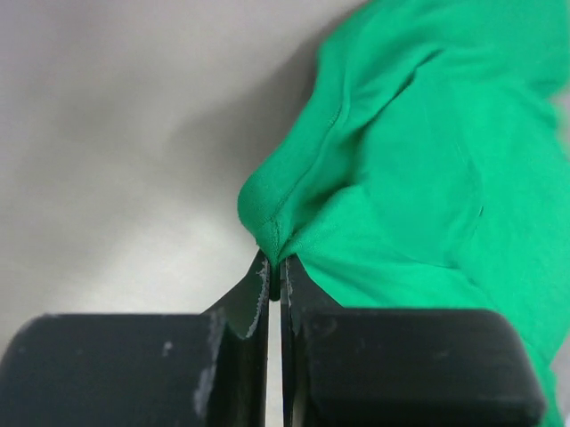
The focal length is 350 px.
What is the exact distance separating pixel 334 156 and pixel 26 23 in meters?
0.198

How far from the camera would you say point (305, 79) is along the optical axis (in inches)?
9.95

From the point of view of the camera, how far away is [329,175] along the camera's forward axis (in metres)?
0.264

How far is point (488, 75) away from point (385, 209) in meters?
0.162

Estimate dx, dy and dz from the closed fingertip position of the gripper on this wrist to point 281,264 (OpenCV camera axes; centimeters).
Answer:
(0.2, 0.0, -2.2)

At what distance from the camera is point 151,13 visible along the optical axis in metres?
0.201

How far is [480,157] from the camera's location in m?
0.337

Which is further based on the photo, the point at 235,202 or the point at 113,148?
the point at 235,202

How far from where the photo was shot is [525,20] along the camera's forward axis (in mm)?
315

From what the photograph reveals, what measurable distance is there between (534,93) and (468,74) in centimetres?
9.6

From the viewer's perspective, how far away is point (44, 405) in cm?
2.9

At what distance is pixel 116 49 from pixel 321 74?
13.3 cm

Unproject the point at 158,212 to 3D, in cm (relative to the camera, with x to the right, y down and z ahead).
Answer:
(-8.4, -0.2, 23.2)

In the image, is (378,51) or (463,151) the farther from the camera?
(463,151)

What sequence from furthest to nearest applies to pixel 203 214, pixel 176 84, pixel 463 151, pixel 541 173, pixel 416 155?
pixel 541 173 > pixel 463 151 > pixel 416 155 > pixel 203 214 > pixel 176 84

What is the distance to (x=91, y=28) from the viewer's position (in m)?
0.191

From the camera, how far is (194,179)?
0.776 feet

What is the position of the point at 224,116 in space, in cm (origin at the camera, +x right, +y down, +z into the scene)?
(-4.1, -6.6, 23.4)

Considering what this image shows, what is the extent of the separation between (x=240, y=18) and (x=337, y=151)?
11.2 centimetres

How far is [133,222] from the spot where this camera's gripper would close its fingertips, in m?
0.124

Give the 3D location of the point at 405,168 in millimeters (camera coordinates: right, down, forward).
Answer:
(102, -40, 298)

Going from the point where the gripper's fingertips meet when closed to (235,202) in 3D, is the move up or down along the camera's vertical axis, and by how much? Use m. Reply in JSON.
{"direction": "up", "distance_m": 0.028}

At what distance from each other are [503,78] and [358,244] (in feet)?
0.704

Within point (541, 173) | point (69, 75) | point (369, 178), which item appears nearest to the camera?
point (69, 75)

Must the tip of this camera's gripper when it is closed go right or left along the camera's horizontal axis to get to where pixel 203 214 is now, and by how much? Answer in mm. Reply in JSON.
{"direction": "left", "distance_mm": 54}

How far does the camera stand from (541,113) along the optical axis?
356 mm

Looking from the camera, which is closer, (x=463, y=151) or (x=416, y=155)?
(x=416, y=155)
